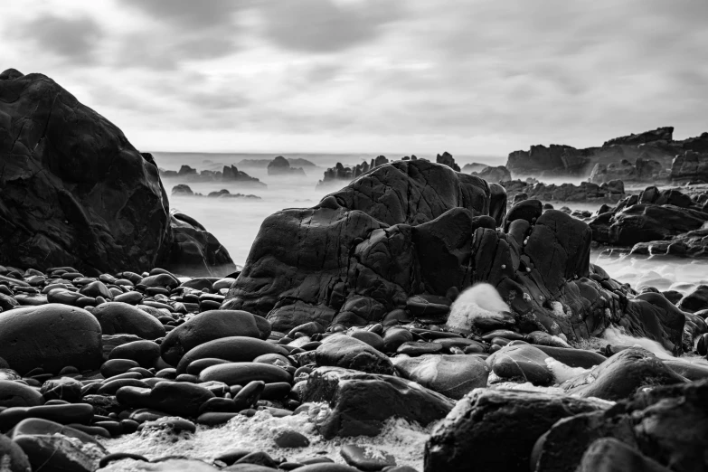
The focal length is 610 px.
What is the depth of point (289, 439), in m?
3.287
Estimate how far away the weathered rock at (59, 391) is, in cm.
375.8
